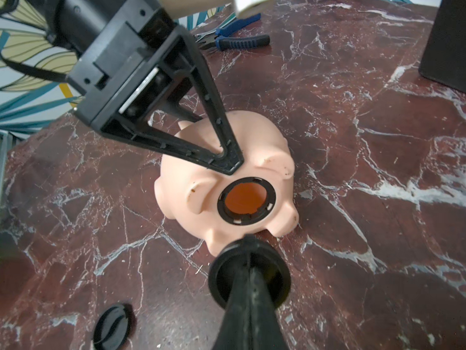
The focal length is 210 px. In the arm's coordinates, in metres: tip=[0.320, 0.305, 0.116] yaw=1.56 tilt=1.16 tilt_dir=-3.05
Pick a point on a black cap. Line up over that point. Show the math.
Black cap: pixel (222, 282)
Where the gripper would land: (276, 308)
Gap right in the picture ≈ -0.011 m
Gap up in the picture ≈ -0.002 m
Picture right, in the arm's axes = (cos(yaw), sin(yaw)) = (cos(1.56), sin(1.56)) = (0.011, 1.000)
Picture up, in the arm's axes = (-sin(yaw), cos(yaw)) = (-1.000, 0.011)
Move = gap right · picture right + gap up · picture up = -0.011 · (0.011, 1.000) + (-0.002) · (-1.000, 0.011) = (0.002, -0.011) m
Goal = tip + move = (0.320, 0.305) + (0.002, -0.011) = (0.322, 0.294) m
Length of the move = √(0.002² + (-0.011)²) = 0.011 m
Lined up before moving (within 0.02 m)? 0.011 < 0.02, so yes
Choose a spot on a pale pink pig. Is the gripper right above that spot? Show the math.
Pale pink pig: pixel (255, 141)
Where the gripper would land: (276, 308)
Gap right in the picture ≈ 0.003 m
Gap up in the picture ≈ 0.081 m
Picture right, in the arm's axes = (cos(yaw), sin(yaw)) = (cos(1.56), sin(1.56)) = (0.011, 1.000)
Picture up, in the arm's axes = (-sin(yaw), cos(yaw)) = (-1.000, 0.011)
Move = gap right · picture right + gap up · picture up = 0.003 · (0.011, 1.000) + 0.081 · (-1.000, 0.011) = (-0.081, 0.004) m
Goal = tip + move = (0.320, 0.305) + (-0.081, 0.004) = (0.239, 0.309) m
Length of the move = √((-0.081)² + 0.004²) = 0.081 m
Lined up (within 0.02 m)? 0.081 ≥ 0.02, so no
